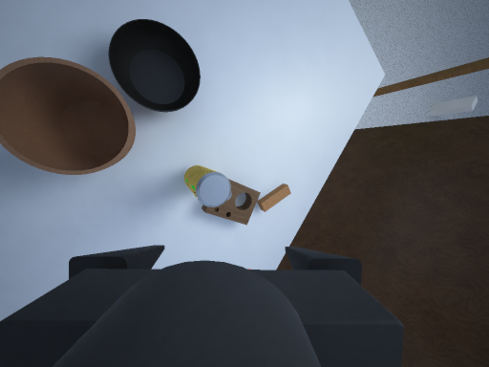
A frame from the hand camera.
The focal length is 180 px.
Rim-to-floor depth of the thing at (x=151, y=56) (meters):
0.04
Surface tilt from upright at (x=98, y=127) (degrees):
90
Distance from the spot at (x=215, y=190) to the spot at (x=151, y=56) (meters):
0.26
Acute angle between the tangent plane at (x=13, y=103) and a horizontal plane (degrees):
87
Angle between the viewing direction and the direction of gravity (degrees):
28
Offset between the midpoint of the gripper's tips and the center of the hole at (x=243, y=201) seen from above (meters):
0.12
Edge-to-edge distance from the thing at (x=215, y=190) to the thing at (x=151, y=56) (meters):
0.10
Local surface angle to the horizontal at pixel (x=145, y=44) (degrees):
50
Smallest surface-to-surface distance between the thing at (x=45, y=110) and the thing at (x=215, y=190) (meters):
0.09
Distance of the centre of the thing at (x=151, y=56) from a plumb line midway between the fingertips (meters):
0.21
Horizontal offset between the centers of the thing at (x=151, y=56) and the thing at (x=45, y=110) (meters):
0.13
